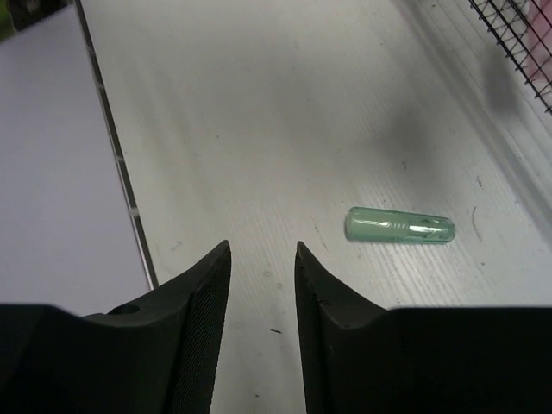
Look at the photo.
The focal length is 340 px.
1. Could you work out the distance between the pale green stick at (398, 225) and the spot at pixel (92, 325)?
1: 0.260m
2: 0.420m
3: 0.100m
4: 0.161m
1: 0.260m
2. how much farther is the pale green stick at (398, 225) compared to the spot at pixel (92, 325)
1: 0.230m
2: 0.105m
1: 0.230m
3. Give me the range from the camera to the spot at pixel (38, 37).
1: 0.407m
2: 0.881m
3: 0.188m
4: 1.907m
1: 0.407m
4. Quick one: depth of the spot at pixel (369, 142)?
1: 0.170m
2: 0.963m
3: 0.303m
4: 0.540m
3: 0.303m
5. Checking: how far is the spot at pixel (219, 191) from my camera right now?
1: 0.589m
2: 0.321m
2: 0.321m
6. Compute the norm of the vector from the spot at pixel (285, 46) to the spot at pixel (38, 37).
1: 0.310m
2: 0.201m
1: 0.310m
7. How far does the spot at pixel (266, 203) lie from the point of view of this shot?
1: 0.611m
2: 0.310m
2: 0.310m
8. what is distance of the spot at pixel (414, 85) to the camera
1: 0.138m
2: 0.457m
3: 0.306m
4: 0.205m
3: 0.306m
